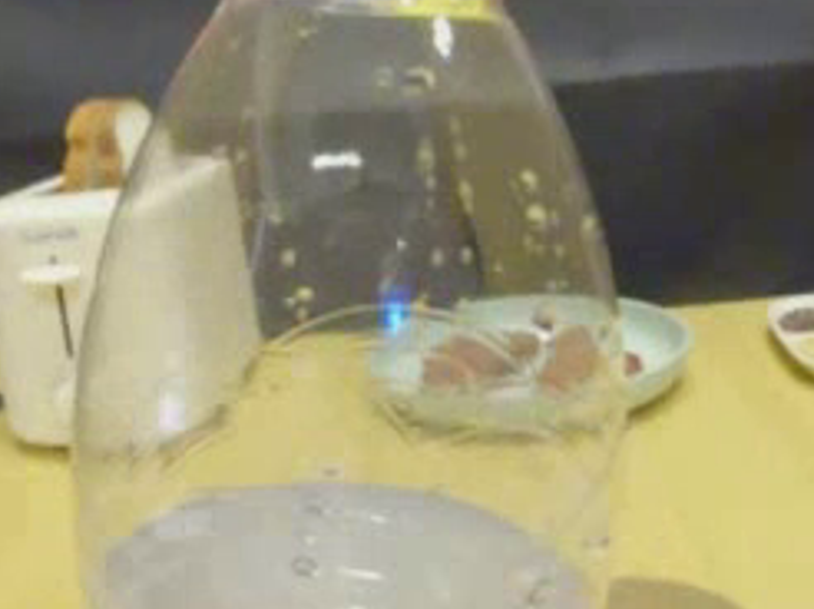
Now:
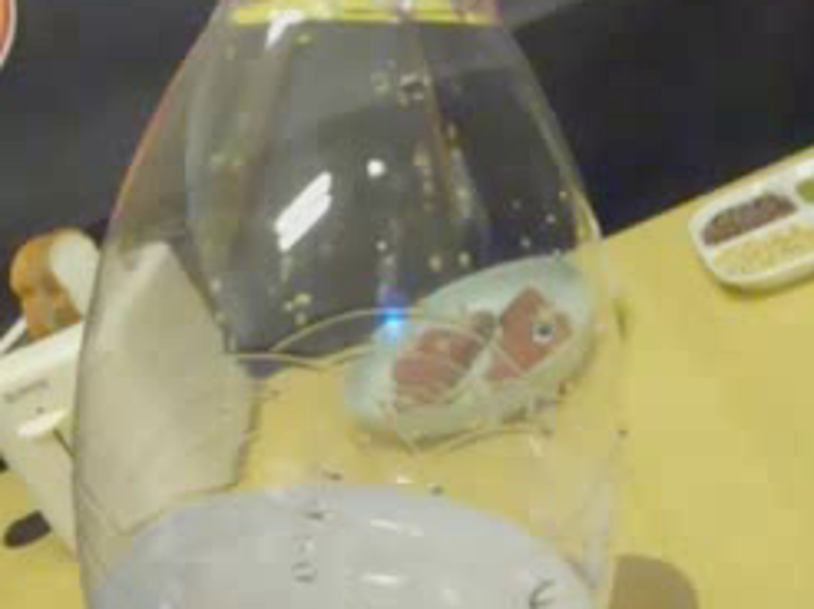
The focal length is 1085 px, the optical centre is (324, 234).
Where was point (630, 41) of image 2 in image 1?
[741, 125]
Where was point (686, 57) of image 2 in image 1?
[773, 161]
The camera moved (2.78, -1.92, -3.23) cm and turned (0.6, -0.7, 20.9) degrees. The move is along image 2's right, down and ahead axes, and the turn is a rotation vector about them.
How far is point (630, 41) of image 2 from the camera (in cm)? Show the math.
In image 1: (741, 125)
Lens distortion: too large to triangulate
Depth ≈ 87.6 cm
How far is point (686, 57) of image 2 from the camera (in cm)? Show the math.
In image 1: (773, 161)
Lens distortion: too large to triangulate
Depth ≈ 87.8 cm
